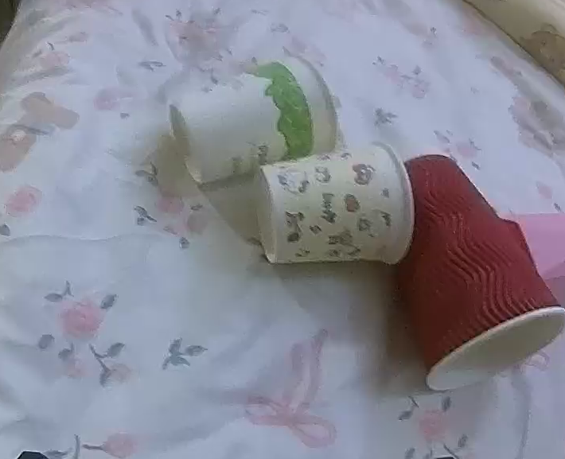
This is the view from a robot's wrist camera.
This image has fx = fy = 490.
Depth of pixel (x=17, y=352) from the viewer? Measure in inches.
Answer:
8 inches
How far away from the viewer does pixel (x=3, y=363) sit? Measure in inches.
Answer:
8 inches
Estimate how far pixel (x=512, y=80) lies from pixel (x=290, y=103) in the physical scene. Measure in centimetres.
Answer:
33 centimetres
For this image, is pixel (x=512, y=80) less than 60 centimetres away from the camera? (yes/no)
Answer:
yes
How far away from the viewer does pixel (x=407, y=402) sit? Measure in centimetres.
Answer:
25 centimetres
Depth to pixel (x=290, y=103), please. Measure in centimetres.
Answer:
27 centimetres
